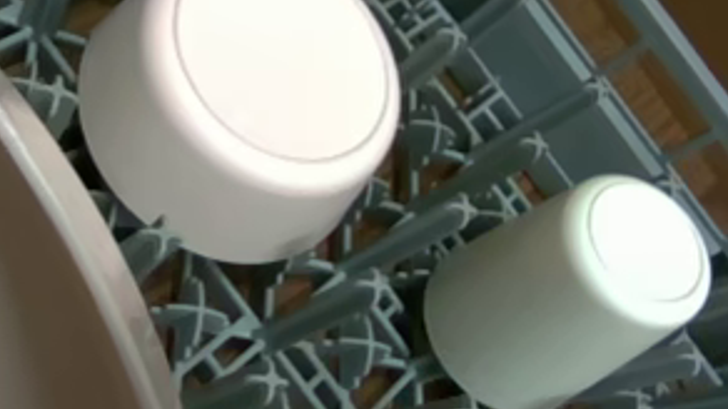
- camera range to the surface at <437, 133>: 39.8 cm
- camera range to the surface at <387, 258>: 32.7 cm
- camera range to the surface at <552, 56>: 41.2 cm
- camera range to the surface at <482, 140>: 41.6 cm
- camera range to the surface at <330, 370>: 33.8 cm
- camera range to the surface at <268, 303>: 32.7 cm
